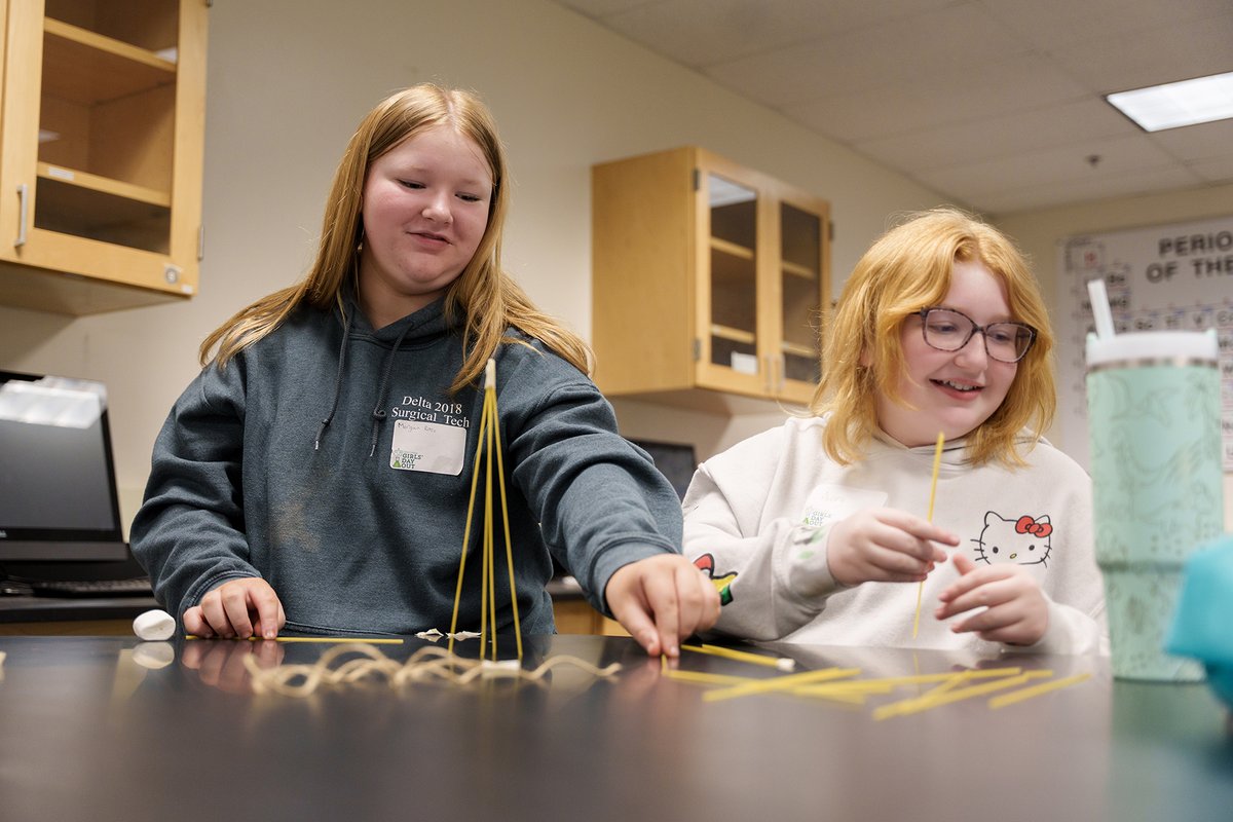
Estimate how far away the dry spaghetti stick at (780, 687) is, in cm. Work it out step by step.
Edge pixels: (703, 697), (858, 671)
Actual size ≈ 8.5 cm
Size in pixels = √((858 - 703)² + (697 - 671)²) = 157 px
Focal length ≈ 1210 px
Distance from the camera = focal length · actual size / size in pixels = 1210 · 8.5 / 157 = 65.5 cm
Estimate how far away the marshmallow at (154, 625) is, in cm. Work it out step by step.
Edge pixels: (132, 625), (176, 625)
Actual size ≈ 3.6 cm
Size in pixels = 176 - 132 = 44 px
Distance from the camera = focal length · actual size / size in pixels = 1210 · 3.6 / 44 = 99.0 cm
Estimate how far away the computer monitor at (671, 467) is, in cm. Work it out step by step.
Edge pixels: (632, 438), (683, 498)
Actual size ≈ 25.4 cm
Size in pixels = √((683 - 632)² + (498 - 438)²) = 79 px
Distance from the camera = focal length · actual size / size in pixels = 1210 · 25.4 / 79 = 389.0 cm
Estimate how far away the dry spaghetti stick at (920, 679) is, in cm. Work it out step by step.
Edge pixels: (791, 691), (1020, 672)
Actual size ≈ 12.4 cm
Size in pixels = √((1020 - 791)² + (691 - 672)²) = 230 px
Distance from the camera = focal length · actual size / size in pixels = 1210 · 12.4 / 230 = 65.2 cm
